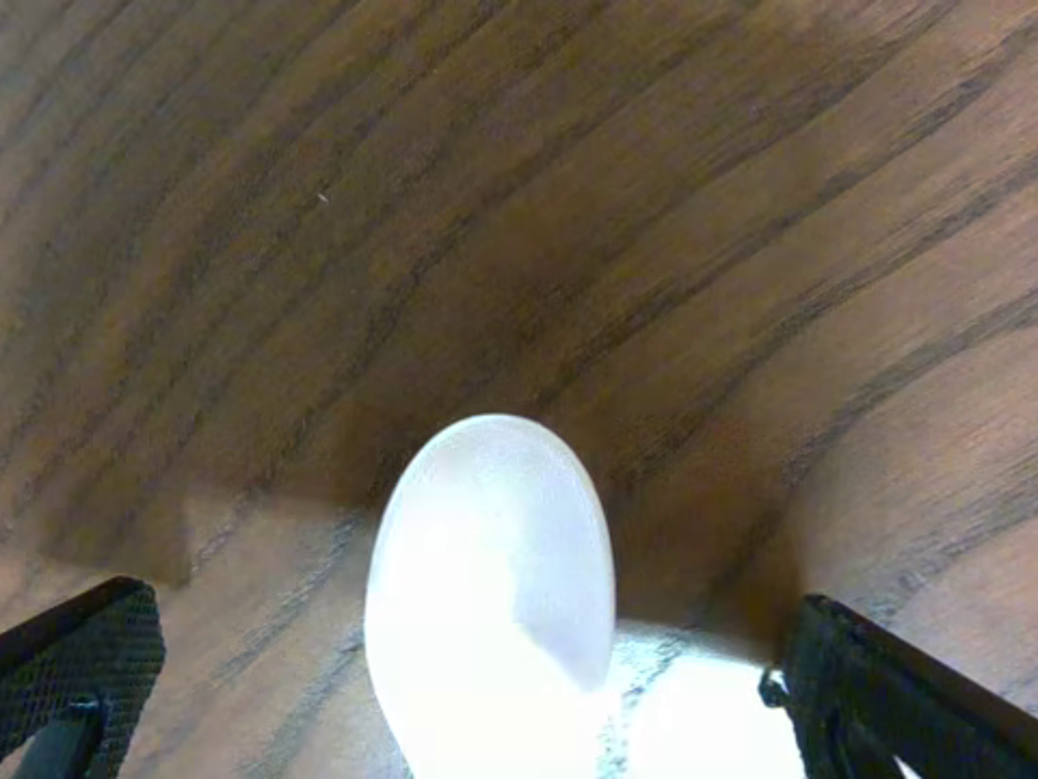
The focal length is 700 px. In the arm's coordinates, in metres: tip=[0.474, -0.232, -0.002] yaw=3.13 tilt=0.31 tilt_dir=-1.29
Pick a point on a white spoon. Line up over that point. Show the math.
White spoon: at (494, 574)
Going straight down, the gripper lands at: (464, 639)
Offset right in the image ≈ 0.004 m
Offset up in the image ≈ 0.009 m
Image right, in the arm's axes = (cos(yaw), sin(yaw)) = (cos(3.13), sin(3.13)) = (-1.000, 0.012)
Image up, in the arm's axes = (-sin(yaw), cos(yaw)) = (-0.012, -1.000)
Move = offset right × image right + offset up × image up = 0.004 × (-1.000, 0.012) + 0.009 × (-0.012, -1.000) = (-0.004, -0.009) m
Goal = tip + move = (0.474, -0.232) + (-0.004, -0.009) = (0.470, -0.241) m
Length of the move = √((-0.004)² + (-0.009)²) = 0.010 m
Lined up before the move (within 0.02 m)? 0.010 < 0.02, so yes
